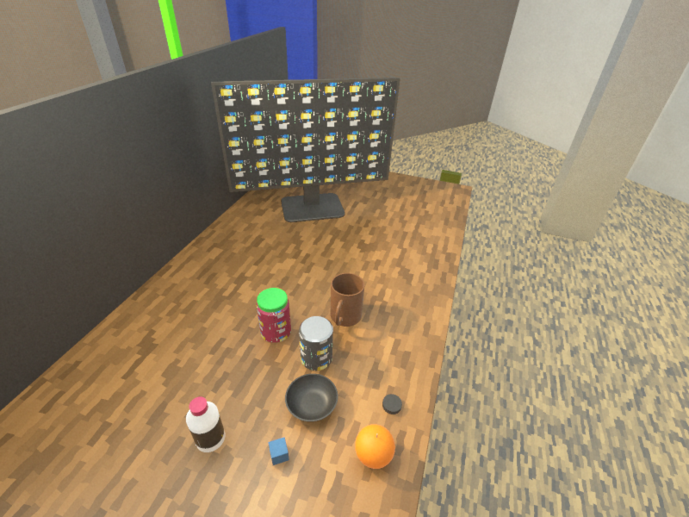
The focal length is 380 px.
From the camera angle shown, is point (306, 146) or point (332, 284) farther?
point (306, 146)

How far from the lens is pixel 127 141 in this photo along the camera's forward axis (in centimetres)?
91.6

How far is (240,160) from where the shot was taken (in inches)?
49.15

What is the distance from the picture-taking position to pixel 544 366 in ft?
5.76

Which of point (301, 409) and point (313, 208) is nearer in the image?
point (301, 409)

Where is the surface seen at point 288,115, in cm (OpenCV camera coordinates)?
(-17.3, -44.4, 119.5)

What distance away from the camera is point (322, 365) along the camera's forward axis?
0.87 metres

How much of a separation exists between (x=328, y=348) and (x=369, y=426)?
7.43 inches

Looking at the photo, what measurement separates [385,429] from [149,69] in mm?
975

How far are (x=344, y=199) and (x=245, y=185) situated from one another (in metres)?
0.39

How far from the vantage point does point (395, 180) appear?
1.62m

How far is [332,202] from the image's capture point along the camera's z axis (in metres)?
1.45

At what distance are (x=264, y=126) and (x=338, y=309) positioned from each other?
650mm

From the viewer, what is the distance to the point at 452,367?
1734 millimetres

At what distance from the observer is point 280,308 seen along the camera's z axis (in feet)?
2.86

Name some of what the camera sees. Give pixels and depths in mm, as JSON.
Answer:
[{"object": "monitor", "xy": [306, 137], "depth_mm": 1250}, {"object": "jar", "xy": [274, 314], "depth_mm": 870}, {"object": "bowl", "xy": [311, 397], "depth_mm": 821}, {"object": "can", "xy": [316, 343], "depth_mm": 812}]

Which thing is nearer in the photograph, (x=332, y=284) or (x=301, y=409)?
(x=301, y=409)

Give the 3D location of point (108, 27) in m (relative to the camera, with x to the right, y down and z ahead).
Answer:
(-1.262, -1.239, 2.054)
